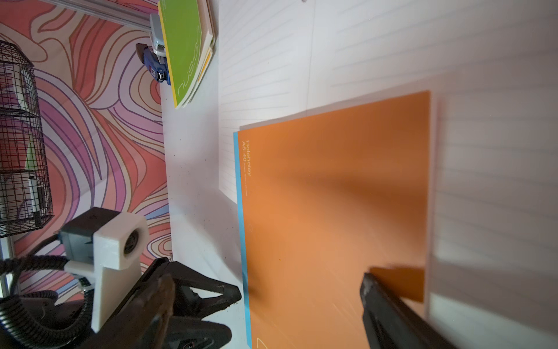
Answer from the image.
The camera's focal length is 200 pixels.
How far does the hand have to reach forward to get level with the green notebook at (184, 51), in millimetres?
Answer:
280
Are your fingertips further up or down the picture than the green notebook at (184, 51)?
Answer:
down
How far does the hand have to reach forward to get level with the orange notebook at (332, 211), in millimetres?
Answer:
30
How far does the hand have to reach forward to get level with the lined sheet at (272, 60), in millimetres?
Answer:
106
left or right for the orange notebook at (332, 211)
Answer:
right
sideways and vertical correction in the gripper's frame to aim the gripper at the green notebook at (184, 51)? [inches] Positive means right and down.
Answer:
(-5.3, -4.4)
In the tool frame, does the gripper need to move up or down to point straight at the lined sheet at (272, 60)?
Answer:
up
